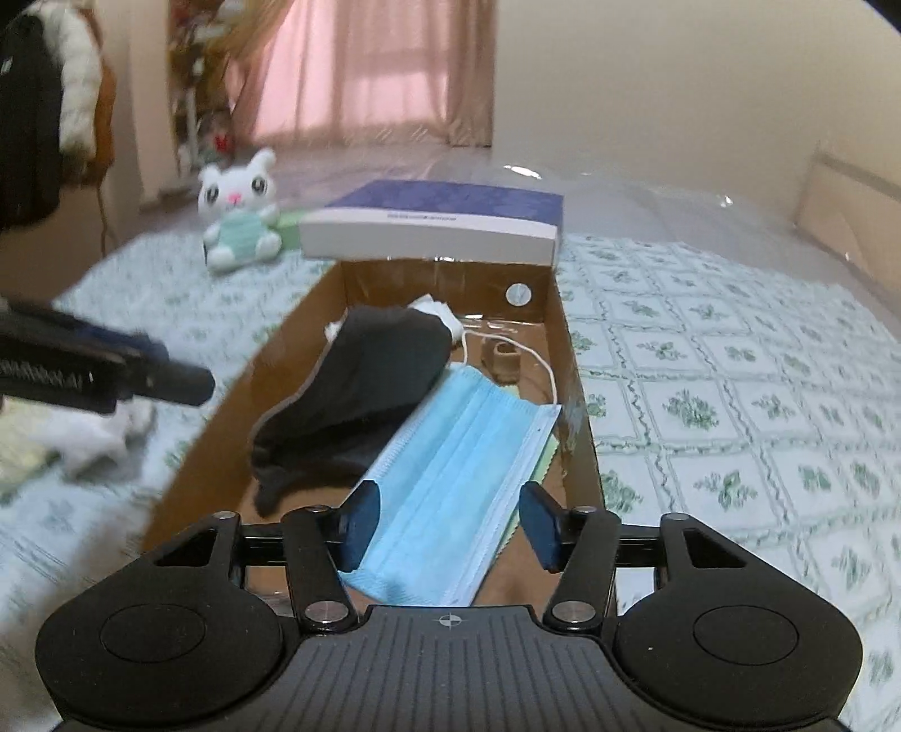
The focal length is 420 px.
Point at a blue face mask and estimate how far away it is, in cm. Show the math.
Pixel: (451, 479)
Edge pixels: (376, 460), (509, 522)
Span in the image = sqrt((509 - 376)^2 + (522 - 460)^2) = 147 px
True span: about 8.9 cm
Depth = focal length * true span / span in the image = 420 * 8.9 / 147 = 25.4 cm
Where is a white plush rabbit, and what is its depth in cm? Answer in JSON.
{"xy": [240, 217], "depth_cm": 52.2}
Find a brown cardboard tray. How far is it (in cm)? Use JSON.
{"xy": [580, 428], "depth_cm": 22.9}
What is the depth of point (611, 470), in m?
0.273
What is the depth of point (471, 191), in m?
0.648
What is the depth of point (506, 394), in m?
0.310
